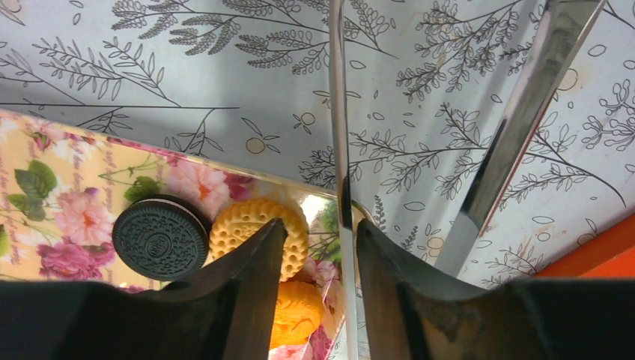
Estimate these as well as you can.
Query: which way does the black cookie @ [159, 230] need to move to get to the orange cookie @ [298, 314]? left or right?
Result: right
Query: Going by the photo, to move the orange cookie @ [298, 314] to where the flowered tray @ [76, 172] is, would you go right or left?
Result: left
Query: Given that the golden cookie @ [243, 217] won't move, must the flowered tray @ [76, 172] go left or right to reach it?
Result: right
Query: Relative to where the orange cookie @ [298, 314] is in the frame, is the golden cookie @ [243, 217] up or down?
Result: up
Query: relative to the black cookie @ [159, 230], is the orange cookie @ [298, 314] down or up in the photo
Result: down
Query: To get the orange cookie @ [298, 314] onto the flowered tray @ [76, 172], is the required image direction down or up?
Result: up
